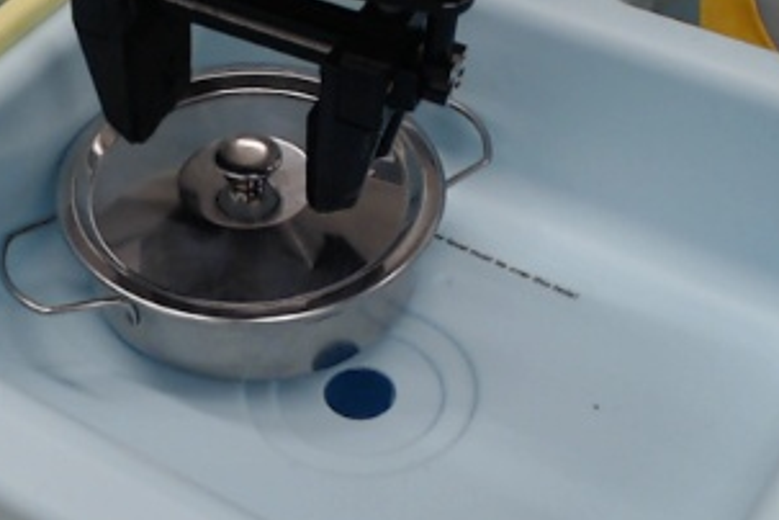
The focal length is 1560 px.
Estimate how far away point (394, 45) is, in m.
0.332
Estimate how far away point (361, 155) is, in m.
0.349
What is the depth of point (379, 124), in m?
0.340
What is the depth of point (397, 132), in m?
0.373
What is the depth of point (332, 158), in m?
0.355
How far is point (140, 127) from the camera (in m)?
0.385
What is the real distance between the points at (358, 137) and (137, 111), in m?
0.063
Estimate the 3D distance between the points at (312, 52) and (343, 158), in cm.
2.5
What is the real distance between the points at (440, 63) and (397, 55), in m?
0.011
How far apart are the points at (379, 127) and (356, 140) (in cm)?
0.7
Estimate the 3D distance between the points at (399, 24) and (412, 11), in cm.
1.0
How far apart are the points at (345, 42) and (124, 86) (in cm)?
6.0
